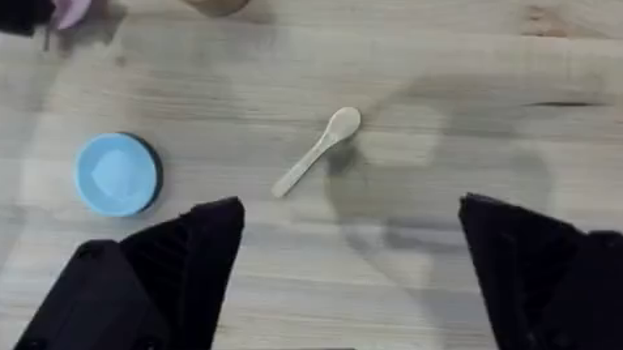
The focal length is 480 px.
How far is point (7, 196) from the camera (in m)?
0.463
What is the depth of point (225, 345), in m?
0.468
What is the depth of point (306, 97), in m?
0.437
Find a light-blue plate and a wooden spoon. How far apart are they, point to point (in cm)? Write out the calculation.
Light-blue plate: pixel (115, 173), depth ≈ 45.0 cm
Wooden spoon: pixel (318, 152), depth ≈ 43.9 cm
Difference across the image ≈ 19.2 cm
Depth difference = 45.0 - 43.9 = 1.1 cm
Total distance = √(difference across the image² + depth difference²) = √(19.2² + 1.1²) = 19.2 cm
